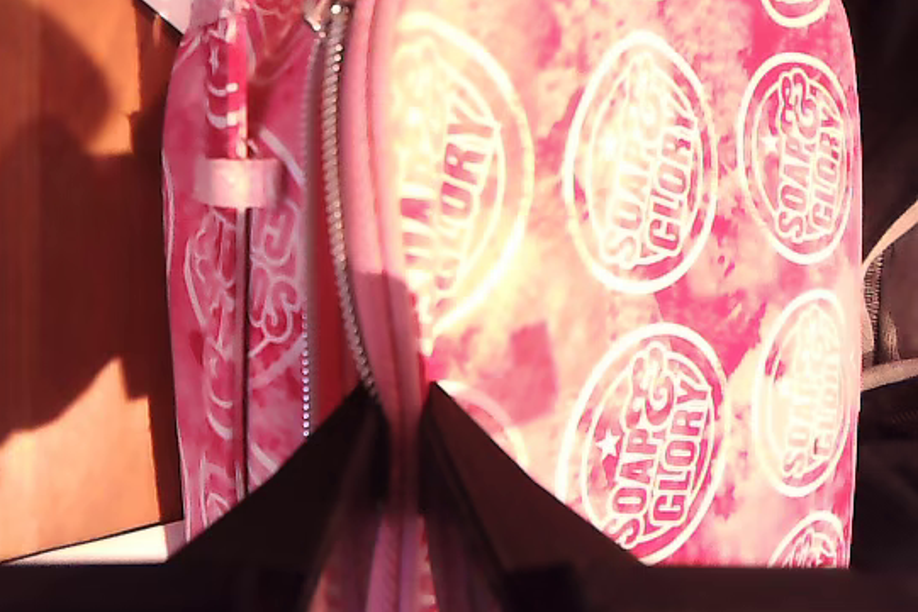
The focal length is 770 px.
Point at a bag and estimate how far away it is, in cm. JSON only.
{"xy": [520, 153], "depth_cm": 14.0}
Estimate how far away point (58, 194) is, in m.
0.201
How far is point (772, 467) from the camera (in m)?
0.200
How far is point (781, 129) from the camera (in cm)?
19.3
